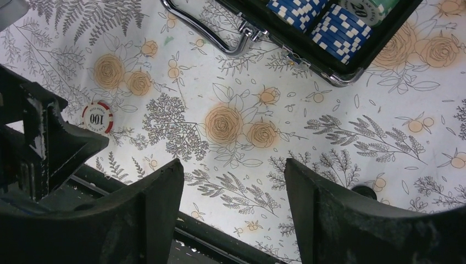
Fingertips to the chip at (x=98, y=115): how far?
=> approx. 20.6cm
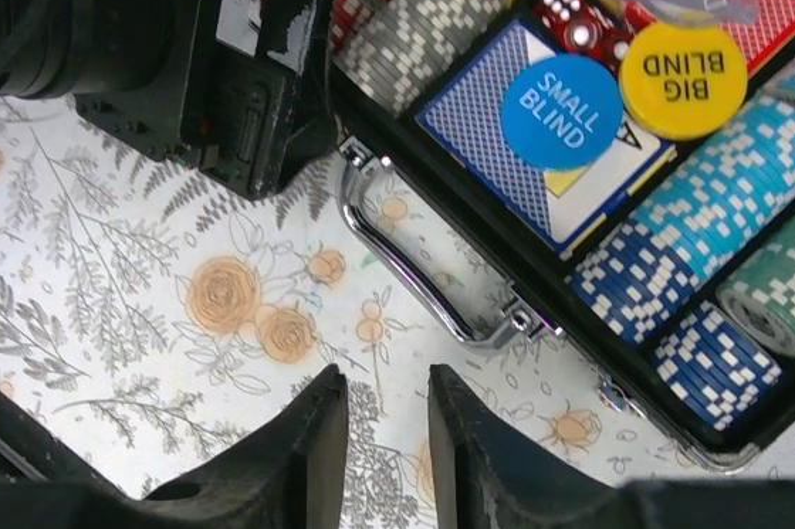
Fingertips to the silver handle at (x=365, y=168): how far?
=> approx. 15.0cm
